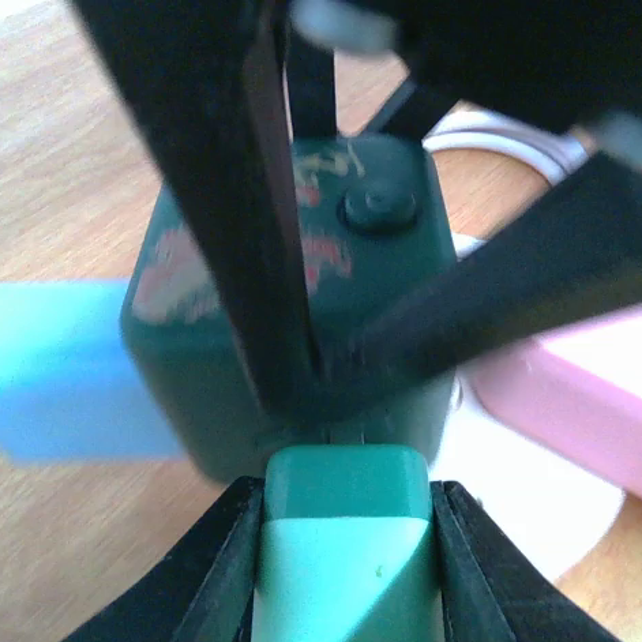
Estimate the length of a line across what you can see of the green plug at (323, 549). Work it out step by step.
Physical size ≈ 2.5 cm
Edges: (261, 549), (434, 549)
Size in the image = 434 − 261 = 173 px
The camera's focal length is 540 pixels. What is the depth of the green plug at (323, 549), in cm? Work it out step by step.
Distance from the camera = focal length × physical size / size in the image = 540 × 2.5 / 173 = 7.8 cm
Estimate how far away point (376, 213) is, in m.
0.091
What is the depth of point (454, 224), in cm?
21.8
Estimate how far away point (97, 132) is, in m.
0.272
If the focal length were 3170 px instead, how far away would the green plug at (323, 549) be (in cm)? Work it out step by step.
Distance from the camera = focal length × physical size / size in the image = 3170 × 2.5 / 173 = 45.8 cm
